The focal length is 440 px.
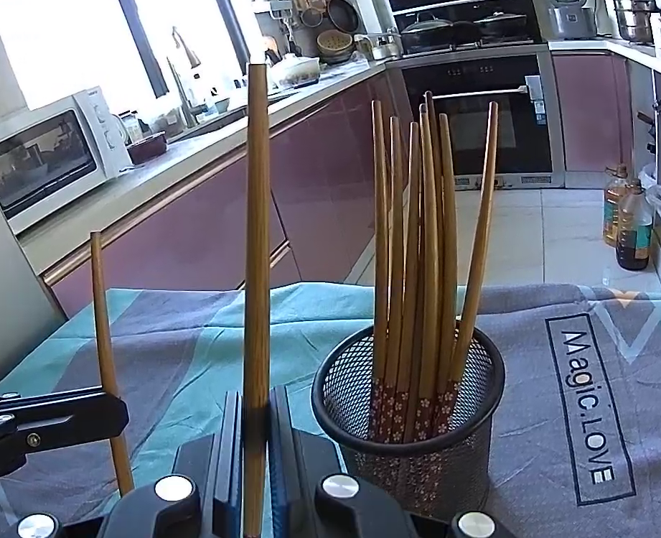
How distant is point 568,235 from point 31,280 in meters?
1.994

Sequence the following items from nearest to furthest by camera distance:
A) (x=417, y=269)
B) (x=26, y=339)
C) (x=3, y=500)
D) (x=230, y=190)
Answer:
1. (x=417, y=269)
2. (x=3, y=500)
3. (x=26, y=339)
4. (x=230, y=190)

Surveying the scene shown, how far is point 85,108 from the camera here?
2.926ft

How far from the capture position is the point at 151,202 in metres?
0.871

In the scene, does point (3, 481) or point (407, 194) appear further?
point (3, 481)

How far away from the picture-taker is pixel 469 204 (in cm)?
229.8

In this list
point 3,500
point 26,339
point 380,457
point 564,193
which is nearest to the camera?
point 380,457

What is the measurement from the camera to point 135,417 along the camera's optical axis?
333 millimetres

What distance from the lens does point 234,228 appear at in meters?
1.112

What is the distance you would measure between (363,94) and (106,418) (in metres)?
2.081

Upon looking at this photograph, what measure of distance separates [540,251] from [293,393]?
1728mm

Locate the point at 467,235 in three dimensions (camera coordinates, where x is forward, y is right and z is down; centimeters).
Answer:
(203.3, 65.7, -16.3)

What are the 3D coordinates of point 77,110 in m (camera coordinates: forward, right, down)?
(0.859, -0.570, -0.385)

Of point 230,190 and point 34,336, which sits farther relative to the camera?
point 230,190

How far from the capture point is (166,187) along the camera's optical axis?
0.899 m

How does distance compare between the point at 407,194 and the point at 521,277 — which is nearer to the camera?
the point at 407,194

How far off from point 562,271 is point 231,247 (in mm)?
1285

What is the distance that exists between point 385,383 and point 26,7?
1750 mm

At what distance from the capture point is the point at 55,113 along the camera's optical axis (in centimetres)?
81.8

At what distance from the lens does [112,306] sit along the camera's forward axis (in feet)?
1.789

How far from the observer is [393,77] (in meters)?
2.285

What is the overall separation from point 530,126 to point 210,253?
1888 millimetres

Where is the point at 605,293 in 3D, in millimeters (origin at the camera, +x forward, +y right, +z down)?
(322, 236, 16)
